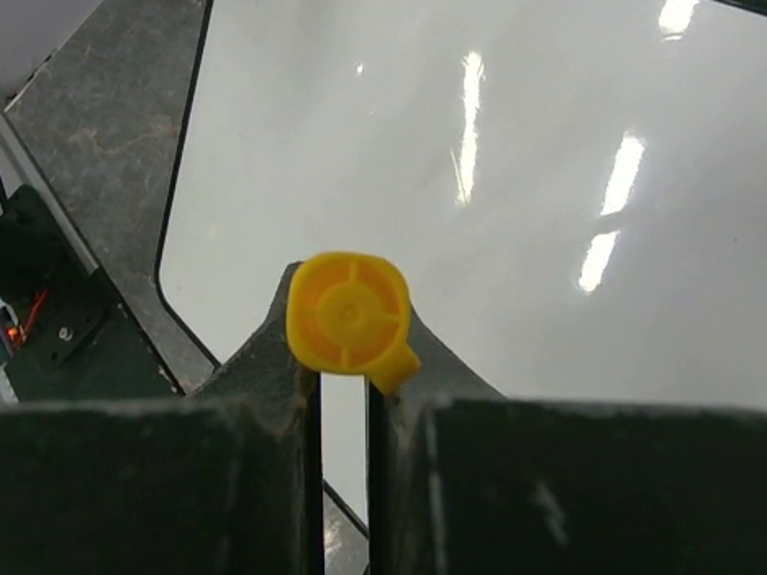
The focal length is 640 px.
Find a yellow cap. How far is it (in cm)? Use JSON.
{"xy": [349, 297], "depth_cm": 8.1}
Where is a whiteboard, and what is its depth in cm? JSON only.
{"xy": [615, 174], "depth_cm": 23.4}
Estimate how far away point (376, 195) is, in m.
0.29
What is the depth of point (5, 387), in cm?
52.6
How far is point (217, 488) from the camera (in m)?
0.04
